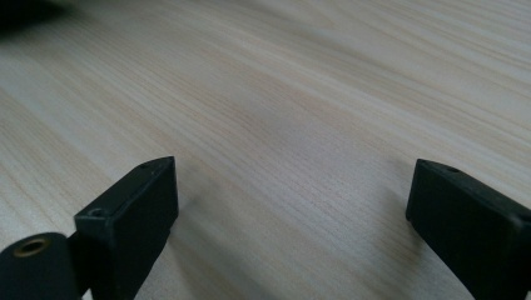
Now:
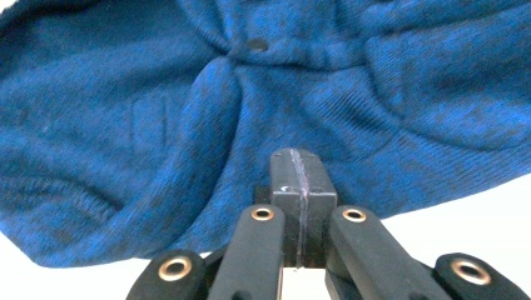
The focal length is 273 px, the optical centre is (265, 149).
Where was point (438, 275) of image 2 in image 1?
on the gripper
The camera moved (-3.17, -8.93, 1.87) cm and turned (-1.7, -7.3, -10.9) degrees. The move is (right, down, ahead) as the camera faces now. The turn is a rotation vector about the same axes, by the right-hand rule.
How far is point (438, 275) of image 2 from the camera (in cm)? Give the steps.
Same point in image 1: it moves with the camera, so can't triangulate
Estimated depth ≈ 5.6 cm
